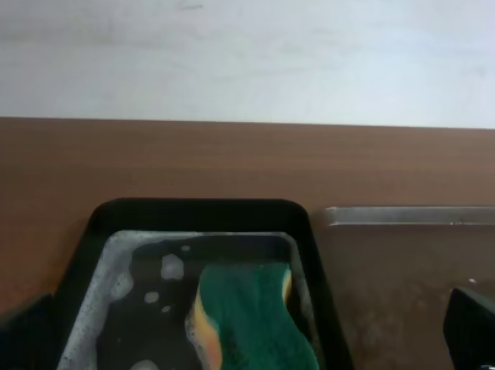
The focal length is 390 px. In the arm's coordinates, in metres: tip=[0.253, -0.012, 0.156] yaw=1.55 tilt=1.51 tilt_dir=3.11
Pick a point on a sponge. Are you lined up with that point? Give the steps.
Sponge: pixel (255, 347)
Going straight down, the gripper lands: below the image
Gap right in the image ~ 0.009 m
Gap up in the image ~ 0.087 m
Image right, in the arm's axes = (cos(yaw), sin(yaw)) = (cos(1.55), sin(1.55)) = (0.021, 1.000)
Image up, in the arm's axes = (-sin(yaw), cos(yaw)) = (-1.000, 0.021)
Move = gap right * image right + gap up * image up = 0.009 * (0.021, 1.000) + 0.087 * (-1.000, 0.021) = (-0.087, 0.011) m
Target = tip + move = (0.253, -0.012) + (-0.087, 0.011) = (0.166, -0.001) m
Distance to move = sqrt((-0.087)**2 + 0.011**2) = 0.088 m
Lined up (within 0.02 m)? 0.088 >= 0.02, so no
